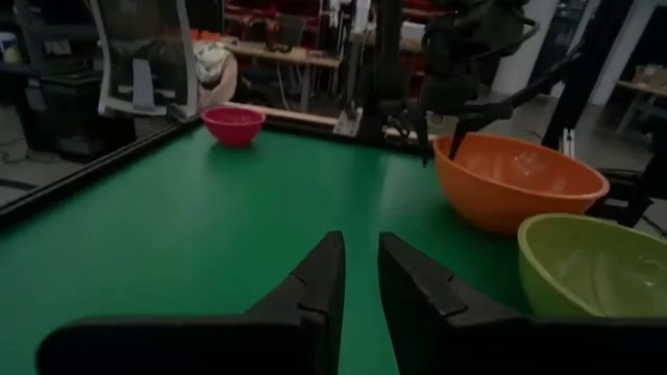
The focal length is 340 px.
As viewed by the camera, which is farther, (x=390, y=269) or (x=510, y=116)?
(x=510, y=116)

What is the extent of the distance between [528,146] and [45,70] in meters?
2.795

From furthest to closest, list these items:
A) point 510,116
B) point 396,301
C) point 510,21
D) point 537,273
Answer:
1. point 510,116
2. point 510,21
3. point 537,273
4. point 396,301

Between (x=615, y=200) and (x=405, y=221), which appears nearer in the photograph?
(x=405, y=221)

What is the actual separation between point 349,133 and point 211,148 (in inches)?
11.28

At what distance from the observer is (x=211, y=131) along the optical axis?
61.8 centimetres

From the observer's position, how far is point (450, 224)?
0.469 meters

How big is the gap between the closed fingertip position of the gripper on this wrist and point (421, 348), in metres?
0.043

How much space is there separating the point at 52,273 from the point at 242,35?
9.070 ft

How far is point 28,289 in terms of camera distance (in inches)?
11.37

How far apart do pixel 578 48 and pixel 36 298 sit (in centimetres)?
83.9

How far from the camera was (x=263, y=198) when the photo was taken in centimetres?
47.2

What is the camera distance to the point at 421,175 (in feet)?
1.996

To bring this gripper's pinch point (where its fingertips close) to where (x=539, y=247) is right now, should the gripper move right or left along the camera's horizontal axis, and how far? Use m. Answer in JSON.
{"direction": "right", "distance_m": 0.200}

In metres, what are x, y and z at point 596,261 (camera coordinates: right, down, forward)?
(0.270, 0.074, 0.346)

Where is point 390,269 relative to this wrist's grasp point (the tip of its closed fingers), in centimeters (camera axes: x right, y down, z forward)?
(0.4, 0.1, -2.2)

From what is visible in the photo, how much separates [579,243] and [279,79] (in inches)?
98.00

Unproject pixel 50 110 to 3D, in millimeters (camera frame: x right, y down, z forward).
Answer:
(-1759, -494, 2057)

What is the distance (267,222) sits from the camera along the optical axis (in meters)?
0.423

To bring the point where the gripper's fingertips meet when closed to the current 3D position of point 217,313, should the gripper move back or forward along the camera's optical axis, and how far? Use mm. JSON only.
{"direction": "forward", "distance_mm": 179}

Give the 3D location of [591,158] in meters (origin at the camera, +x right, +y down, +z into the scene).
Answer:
(2.335, -0.294, 3.053)

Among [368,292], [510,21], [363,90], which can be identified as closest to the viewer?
[368,292]

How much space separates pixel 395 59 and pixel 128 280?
542 millimetres

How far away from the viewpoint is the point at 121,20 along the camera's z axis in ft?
5.495

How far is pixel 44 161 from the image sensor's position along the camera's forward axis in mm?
2113

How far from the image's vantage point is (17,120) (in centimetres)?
260.5

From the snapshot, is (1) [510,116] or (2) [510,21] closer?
(2) [510,21]
